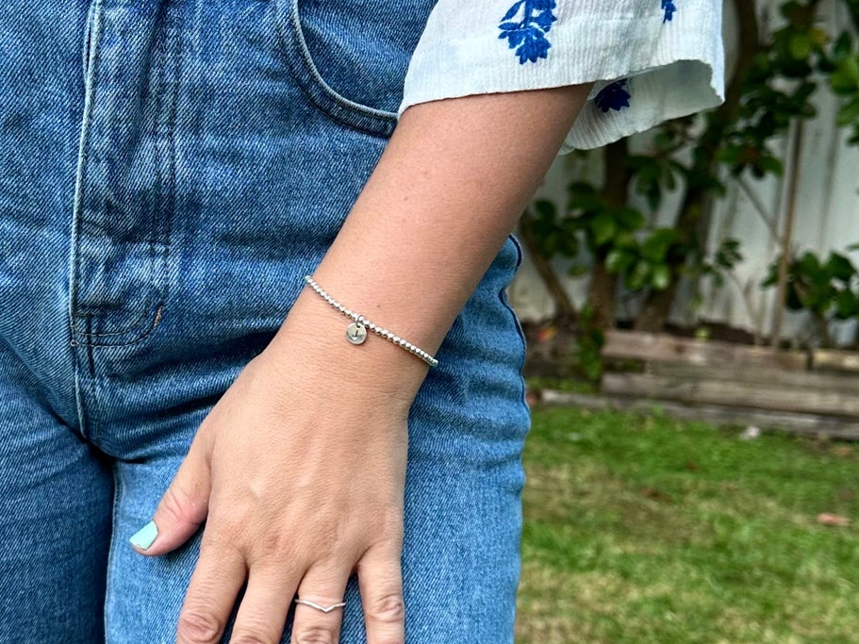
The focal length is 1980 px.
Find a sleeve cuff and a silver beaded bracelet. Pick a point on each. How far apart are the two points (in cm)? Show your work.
Sleeve cuff: pixel (595, 55), depth ≈ 78.0 cm
Silver beaded bracelet: pixel (368, 325), depth ≈ 77.3 cm
Difference in the image plane ≈ 13.9 cm
Depth difference = 78.0 − 77.3 = 0.7 cm
Distance = √(difference in the image plane² + depth difference²) = √(13.9² + 0.7²) = 13.9 cm
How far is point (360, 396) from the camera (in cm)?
77.6
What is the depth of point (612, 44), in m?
0.785
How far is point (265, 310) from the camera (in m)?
0.828
